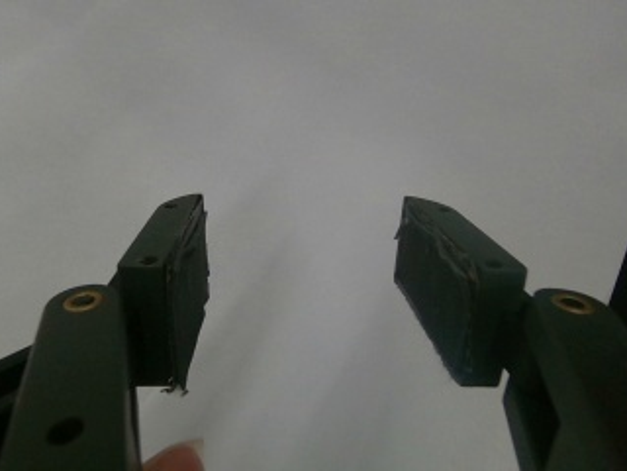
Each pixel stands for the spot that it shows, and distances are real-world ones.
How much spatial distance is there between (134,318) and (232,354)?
3.06 inches

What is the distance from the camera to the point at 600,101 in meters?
0.257

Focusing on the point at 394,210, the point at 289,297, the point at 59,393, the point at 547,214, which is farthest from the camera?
the point at 547,214

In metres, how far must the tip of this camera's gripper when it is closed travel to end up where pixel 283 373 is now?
0.071

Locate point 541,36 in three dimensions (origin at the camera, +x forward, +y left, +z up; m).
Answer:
(0.268, -0.137, 0.120)

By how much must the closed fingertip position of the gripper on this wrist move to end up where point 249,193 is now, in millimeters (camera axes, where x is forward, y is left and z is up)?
(70, 22, 13)

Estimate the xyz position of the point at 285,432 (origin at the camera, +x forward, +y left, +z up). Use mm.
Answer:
(146, 10, -68)

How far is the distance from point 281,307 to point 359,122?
0.099 metres

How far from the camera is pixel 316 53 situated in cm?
21.7

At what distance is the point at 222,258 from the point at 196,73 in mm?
92

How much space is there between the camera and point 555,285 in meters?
0.200

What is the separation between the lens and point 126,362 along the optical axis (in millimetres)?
63

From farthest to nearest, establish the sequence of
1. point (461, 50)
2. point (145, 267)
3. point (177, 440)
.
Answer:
1. point (461, 50)
2. point (177, 440)
3. point (145, 267)

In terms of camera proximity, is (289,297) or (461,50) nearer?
(289,297)

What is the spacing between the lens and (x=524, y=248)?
0.666ft

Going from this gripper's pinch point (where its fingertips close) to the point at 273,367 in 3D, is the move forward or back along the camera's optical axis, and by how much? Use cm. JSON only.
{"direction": "forward", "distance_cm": 4.5}

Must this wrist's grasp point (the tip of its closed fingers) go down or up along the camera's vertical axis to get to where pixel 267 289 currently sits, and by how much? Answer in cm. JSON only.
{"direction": "down", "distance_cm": 2.5}

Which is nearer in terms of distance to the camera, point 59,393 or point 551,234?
point 59,393

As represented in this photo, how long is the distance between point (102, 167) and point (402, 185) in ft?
0.426

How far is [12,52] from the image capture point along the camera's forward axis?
6.85 inches

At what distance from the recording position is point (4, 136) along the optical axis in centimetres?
15.9

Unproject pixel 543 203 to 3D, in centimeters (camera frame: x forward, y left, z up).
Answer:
(21.7, -11.1, 1.6)

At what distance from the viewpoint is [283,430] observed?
0.479 feet

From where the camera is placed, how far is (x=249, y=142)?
0.187 metres

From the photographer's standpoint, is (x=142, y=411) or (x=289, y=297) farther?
(x=289, y=297)

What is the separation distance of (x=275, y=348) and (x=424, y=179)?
105 millimetres

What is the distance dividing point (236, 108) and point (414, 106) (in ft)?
0.297
